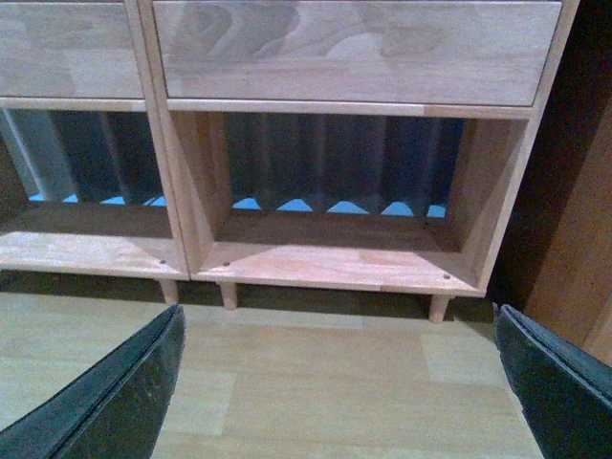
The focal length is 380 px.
Tell which is farther away: the spot at pixel 378,390 or the spot at pixel 566,32. Answer: the spot at pixel 378,390
Let me know whether the spot at pixel 96,390 is farther from the camera than 13 centimetres. Answer: no
Calculate the distance from the spot at pixel 378,390 to the spot at pixel 140,364. Answer: approx. 68.7 centimetres
Taking the spot at pixel 568,202 as the closer one, how much farther is the spot at pixel 251,348? Answer: approx. 13.4 centimetres
camera distance: the spot at pixel 452,407 less than the spot at pixel 140,364? Answer: no
